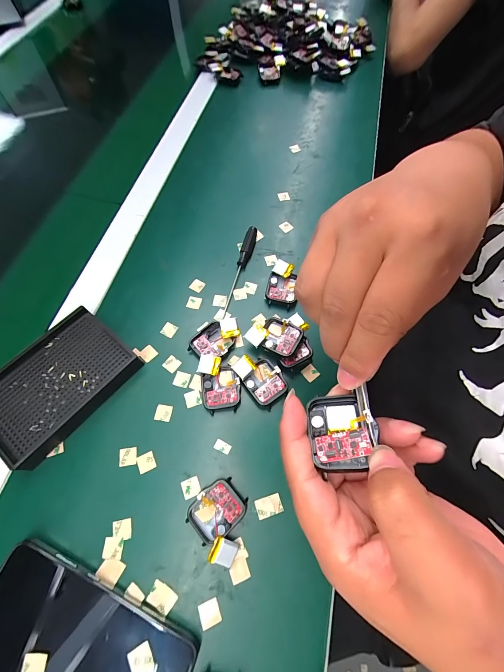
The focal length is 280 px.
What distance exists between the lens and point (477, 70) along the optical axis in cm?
61.9

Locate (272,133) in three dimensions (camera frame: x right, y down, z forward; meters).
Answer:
(0.034, -0.340, 0.478)

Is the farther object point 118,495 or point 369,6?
point 369,6

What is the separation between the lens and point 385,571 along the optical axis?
12.6 cm

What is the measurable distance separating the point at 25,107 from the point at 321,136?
0.78m

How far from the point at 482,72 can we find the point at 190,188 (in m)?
0.71

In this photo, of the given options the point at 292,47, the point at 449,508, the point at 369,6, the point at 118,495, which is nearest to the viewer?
the point at 449,508

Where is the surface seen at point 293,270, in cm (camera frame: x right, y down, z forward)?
(5.0, -7.9, 34.2)

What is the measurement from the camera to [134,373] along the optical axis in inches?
11.80

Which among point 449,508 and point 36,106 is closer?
point 449,508

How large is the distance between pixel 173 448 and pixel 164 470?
0.02 metres

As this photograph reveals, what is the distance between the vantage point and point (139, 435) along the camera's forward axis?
276 millimetres

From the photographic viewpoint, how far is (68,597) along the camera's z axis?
0.22 metres

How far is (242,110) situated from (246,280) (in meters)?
0.35

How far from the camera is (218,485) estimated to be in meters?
0.25

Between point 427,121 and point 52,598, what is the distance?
1048mm

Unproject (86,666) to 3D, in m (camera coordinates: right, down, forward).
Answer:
(-0.116, 0.232, 0.201)

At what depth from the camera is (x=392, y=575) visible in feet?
0.41

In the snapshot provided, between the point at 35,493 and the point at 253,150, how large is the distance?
20.64 inches

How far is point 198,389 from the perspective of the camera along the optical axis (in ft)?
0.96

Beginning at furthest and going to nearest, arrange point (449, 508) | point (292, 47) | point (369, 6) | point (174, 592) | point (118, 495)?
point (369, 6)
point (292, 47)
point (118, 495)
point (174, 592)
point (449, 508)

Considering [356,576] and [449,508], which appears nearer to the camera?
[356,576]

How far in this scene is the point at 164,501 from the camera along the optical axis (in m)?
0.26
